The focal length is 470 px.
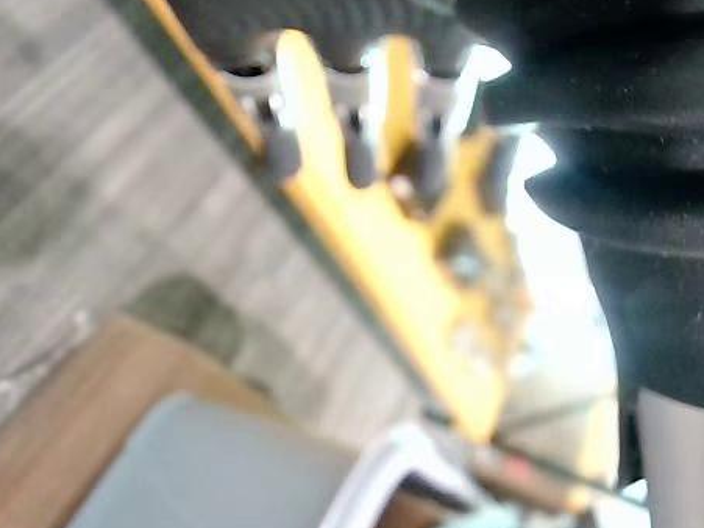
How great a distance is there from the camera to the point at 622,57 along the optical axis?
0.053 meters

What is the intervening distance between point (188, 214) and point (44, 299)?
0.210m

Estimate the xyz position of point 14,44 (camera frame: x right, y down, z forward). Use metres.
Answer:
(-0.347, -0.226, 0.520)

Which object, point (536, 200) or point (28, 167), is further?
point (28, 167)

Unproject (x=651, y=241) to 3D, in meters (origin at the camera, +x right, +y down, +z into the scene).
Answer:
(0.040, -0.003, 0.061)

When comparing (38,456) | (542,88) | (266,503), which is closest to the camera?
(542,88)

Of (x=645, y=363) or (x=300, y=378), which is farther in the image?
(x=300, y=378)

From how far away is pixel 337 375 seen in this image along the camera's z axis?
3.543 feet

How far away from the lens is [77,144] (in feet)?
1.904

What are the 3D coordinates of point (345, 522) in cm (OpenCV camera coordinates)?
(-0.3, 18.2, 32.9)

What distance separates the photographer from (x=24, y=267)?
55.9 centimetres

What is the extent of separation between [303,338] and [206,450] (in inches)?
20.42

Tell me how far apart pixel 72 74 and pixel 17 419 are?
0.398 m

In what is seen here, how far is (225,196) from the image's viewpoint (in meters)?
0.750

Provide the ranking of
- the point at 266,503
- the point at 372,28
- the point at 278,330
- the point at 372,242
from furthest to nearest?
1. the point at 278,330
2. the point at 372,242
3. the point at 266,503
4. the point at 372,28

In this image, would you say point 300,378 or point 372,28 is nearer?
point 372,28

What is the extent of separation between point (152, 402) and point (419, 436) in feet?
0.999

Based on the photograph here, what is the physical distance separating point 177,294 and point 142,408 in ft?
0.753

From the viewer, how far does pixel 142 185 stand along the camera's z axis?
25.47 inches

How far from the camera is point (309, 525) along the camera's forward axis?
34.3 cm

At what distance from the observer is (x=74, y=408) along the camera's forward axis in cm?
53.6

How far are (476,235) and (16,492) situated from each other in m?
0.761

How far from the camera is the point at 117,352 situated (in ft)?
1.865
